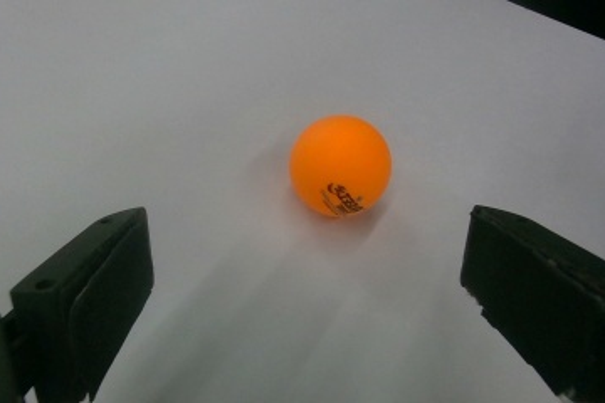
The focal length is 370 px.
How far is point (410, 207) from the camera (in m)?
0.165
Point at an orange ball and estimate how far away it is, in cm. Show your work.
Pixel: (340, 155)
Opposite edges: (289, 166), (390, 166)
Size in the image = 390 − 289 = 101 px
Real size ≈ 3.8 cm
Distance = focal length × real size ÷ size in the image = 370 × 3.8 ÷ 101 = 13.9 cm
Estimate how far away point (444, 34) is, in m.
0.253
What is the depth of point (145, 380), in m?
0.114
